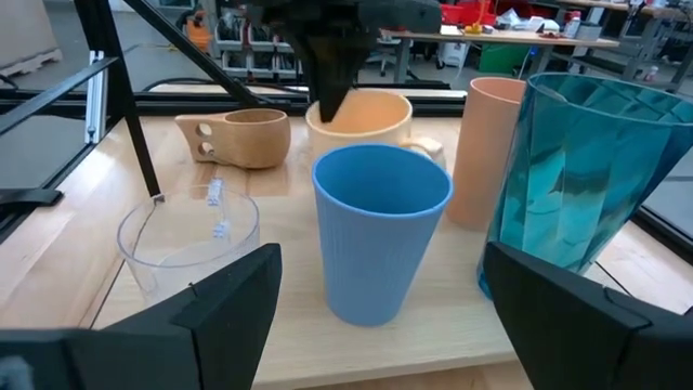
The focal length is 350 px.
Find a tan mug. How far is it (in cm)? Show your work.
Position in the image: (246, 141)
Opposite edges: (189, 144), (290, 135)
Span in pixels = sqrt((290 - 189)^2 + (144 - 135)^2) = 101 px
Physical span: about 14.3 cm
Distance = focal length * physical span / span in pixels = 350 * 14.3 / 101 = 49.6 cm
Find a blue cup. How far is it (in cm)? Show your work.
Position in the image: (383, 189)
Opposite edges: (382, 144), (382, 324)
Span in pixels = 324 - 144 = 180 px
Physical span: about 12.3 cm
Distance = focal length * physical span / span in pixels = 350 * 12.3 / 180 = 23.9 cm
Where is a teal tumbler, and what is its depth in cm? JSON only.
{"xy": [602, 139], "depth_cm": 17.2}
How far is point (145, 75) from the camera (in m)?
2.985
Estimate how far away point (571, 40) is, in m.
2.418
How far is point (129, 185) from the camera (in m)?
0.439
